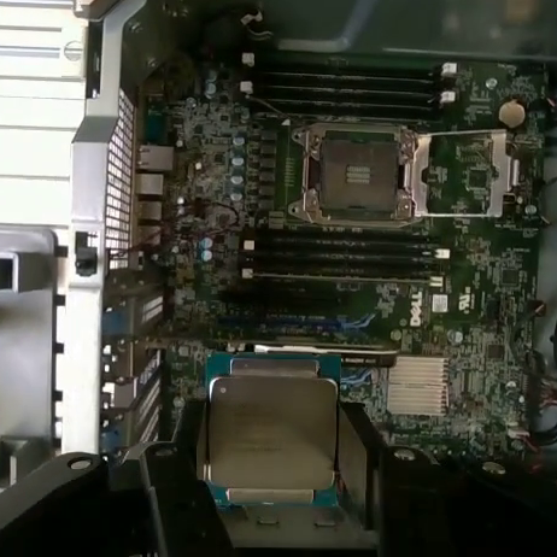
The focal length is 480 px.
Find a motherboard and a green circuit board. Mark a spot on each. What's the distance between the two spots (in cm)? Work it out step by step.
Motherboard: at (344, 207), depth ~ 36.1 cm
Green circuit board: at (458, 318), depth ~ 36.7 cm
Offset in the image plane ~ 12.4 cm
Depth offset = 36.7 - 36.1 = 0.6 cm
Distance = sqrt(offset in the image plane**2 + depth offset**2) = sqrt(12.4**2 + 0.6**2) = 12.4 cm
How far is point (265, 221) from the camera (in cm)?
36.2
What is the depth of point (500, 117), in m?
0.357
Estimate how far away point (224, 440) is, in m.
0.159
